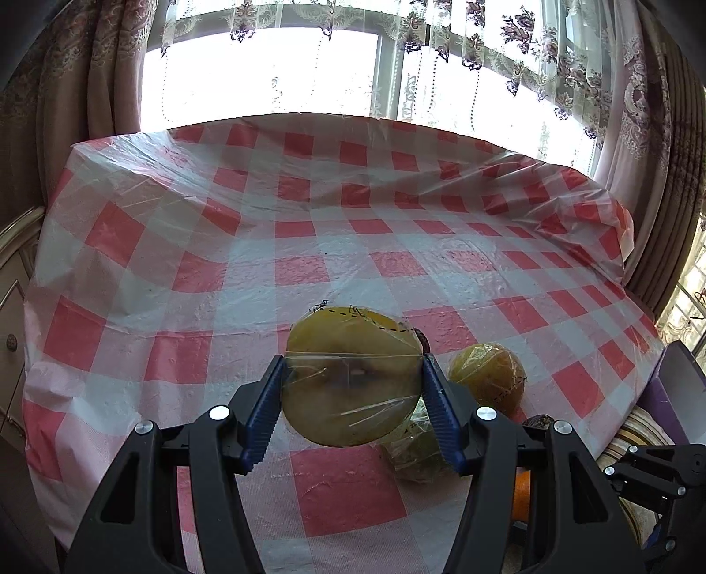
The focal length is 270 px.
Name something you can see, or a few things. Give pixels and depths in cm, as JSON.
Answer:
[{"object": "checked tablecloth", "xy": [309, 221], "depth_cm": 40.0}]

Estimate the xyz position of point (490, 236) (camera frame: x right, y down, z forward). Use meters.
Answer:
(0.244, -0.102, 0.436)

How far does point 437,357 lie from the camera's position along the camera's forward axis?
0.207 metres

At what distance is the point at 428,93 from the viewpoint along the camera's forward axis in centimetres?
53.6

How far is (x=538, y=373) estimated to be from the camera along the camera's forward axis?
0.196 metres

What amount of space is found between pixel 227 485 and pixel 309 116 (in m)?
0.566

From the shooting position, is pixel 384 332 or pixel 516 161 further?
pixel 516 161

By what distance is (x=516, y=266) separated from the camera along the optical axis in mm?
354

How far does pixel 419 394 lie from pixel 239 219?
0.340 m

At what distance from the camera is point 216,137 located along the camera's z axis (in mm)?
395

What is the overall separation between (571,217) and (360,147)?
1.554 feet

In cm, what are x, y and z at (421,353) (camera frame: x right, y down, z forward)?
(2.9, 2.6, 11.3)

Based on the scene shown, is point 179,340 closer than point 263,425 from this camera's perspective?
No

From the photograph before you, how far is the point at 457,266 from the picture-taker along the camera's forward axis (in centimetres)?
32.9

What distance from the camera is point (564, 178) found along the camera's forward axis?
429 mm

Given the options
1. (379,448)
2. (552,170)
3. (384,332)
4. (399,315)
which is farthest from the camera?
(552,170)

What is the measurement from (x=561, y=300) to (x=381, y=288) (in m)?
0.258

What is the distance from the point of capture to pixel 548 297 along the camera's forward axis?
0.296 m
